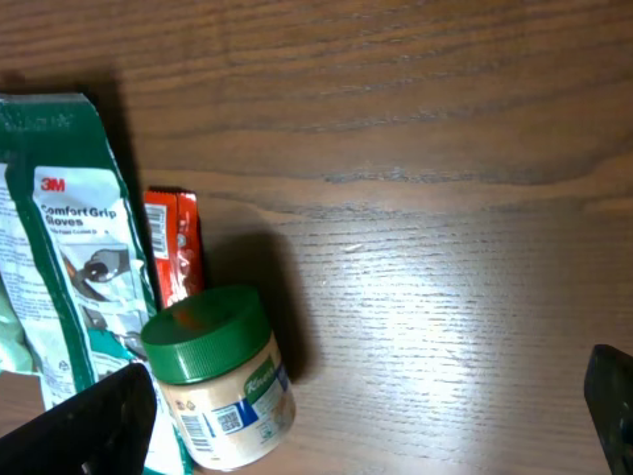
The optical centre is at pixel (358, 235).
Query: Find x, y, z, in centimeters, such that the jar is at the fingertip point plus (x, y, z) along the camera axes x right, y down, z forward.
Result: (-7.4, 1.6, 11.7)
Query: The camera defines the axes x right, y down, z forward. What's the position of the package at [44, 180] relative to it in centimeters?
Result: (-19.1, -3.4, 25.8)
